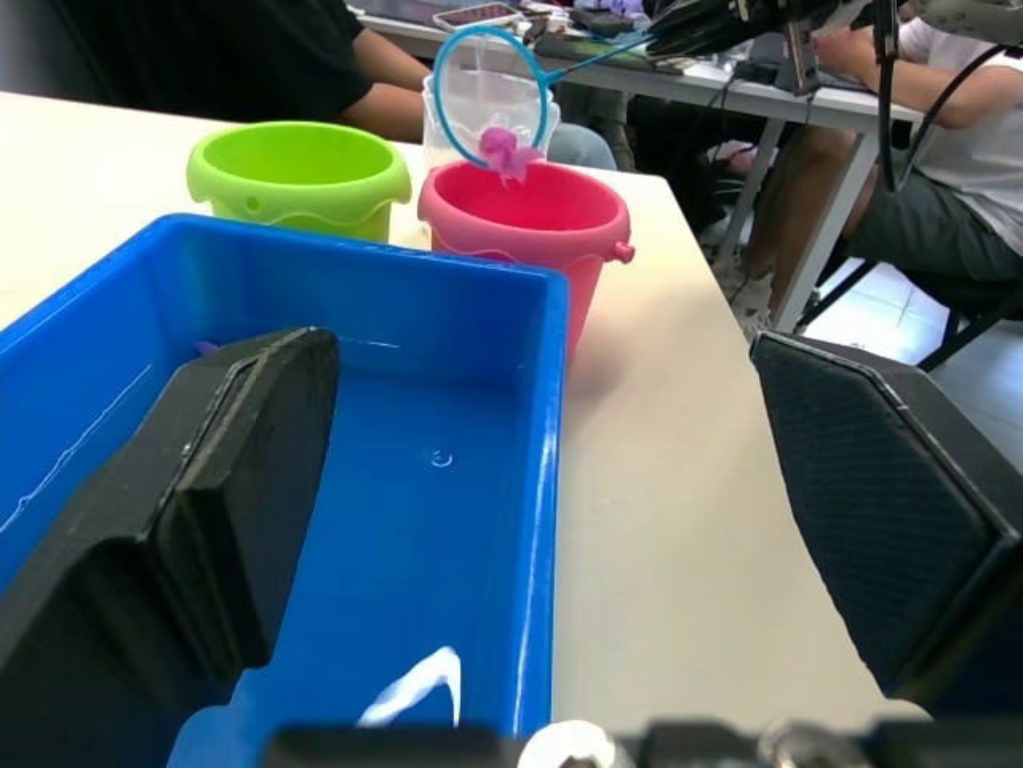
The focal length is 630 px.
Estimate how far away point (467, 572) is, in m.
0.226
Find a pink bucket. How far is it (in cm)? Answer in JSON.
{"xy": [541, 216], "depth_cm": 36.9}
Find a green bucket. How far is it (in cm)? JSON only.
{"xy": [299, 168], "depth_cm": 37.7}
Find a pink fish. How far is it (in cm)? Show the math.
Position in the image: (502, 152)
Edge pixels: (481, 138), (525, 168)
Apparent span = √((525 − 481)² + (168 − 138)²) = 53 px
True span ≈ 2.9 cm
Distance = focal length × true span ÷ apparent span = 630 × 2.9 ÷ 53 = 34.5 cm
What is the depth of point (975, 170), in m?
1.171
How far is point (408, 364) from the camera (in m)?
0.308
